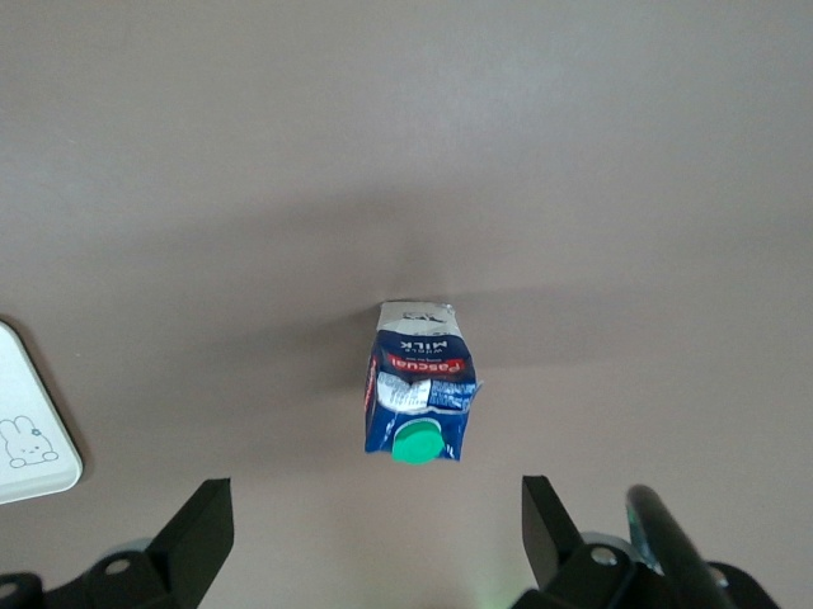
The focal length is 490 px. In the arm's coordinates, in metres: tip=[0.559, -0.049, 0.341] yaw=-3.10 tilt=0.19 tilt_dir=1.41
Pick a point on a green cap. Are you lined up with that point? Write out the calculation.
Green cap: at (419, 443)
Going straight down, the gripper lands at: (408, 261)
Error right in the image ≈ 0.013 m
Error up in the image ≈ -0.076 m
Image right, in the arm's axes = (cos(yaw), sin(yaw)) = (cos(-3.10), sin(-3.10)) = (-0.999, -0.042)
Image up, in the arm's axes = (-sin(yaw), cos(yaw)) = (0.042, -0.999)
Move = error right * image right + error up * image up = 0.013 * (-0.999, -0.042) + (-0.076) * (0.042, -0.999) = (-0.016, 0.075) m
New position = tip + move = (0.559, -0.049) + (-0.016, 0.075) = (0.543, 0.026) m
Distance to move = sqrt((-0.016)^2 + 0.075^2) = 0.077 m
Lined up (within 0.02 m)? 0.077 >= 0.02, so no
